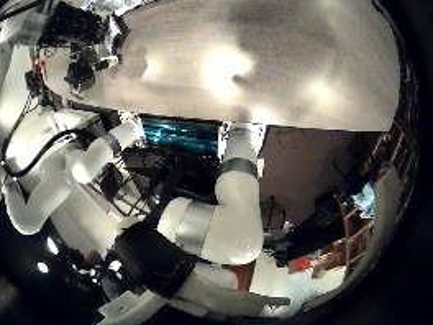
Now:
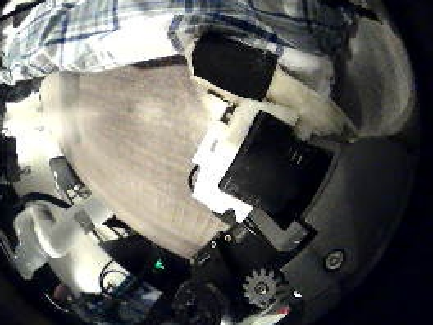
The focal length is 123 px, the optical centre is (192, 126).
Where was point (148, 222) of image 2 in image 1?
[164, 85]
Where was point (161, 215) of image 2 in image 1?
[171, 70]
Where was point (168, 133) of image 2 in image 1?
[171, 25]
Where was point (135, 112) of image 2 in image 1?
[158, 24]
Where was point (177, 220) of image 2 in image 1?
[179, 66]
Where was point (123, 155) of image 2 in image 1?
[152, 45]
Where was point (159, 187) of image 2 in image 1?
[169, 50]
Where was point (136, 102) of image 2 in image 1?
[158, 20]
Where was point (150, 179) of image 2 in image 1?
[165, 49]
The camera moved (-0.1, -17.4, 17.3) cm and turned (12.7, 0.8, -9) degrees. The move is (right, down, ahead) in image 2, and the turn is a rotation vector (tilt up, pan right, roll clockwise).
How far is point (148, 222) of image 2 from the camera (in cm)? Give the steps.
Same point in image 1: (164, 85)
Lens distortion: too large to triangulate
Depth ≈ 13.6 cm
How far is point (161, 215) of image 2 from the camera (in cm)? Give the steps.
Same point in image 1: (171, 70)
Lens distortion: too large to triangulate
Depth ≈ 11.7 cm
